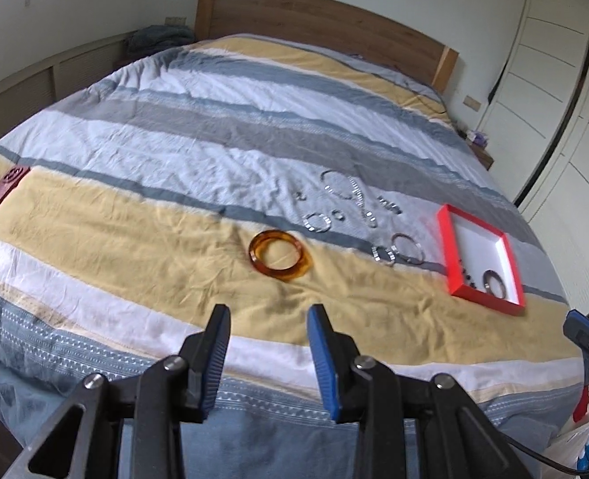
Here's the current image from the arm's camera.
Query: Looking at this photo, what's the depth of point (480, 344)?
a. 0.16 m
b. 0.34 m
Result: b
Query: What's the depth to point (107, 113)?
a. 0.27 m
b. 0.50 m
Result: b
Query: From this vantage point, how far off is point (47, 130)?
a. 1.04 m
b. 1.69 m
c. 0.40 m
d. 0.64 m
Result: c
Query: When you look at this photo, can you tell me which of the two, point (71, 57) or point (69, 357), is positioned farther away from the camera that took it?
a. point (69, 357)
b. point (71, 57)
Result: b
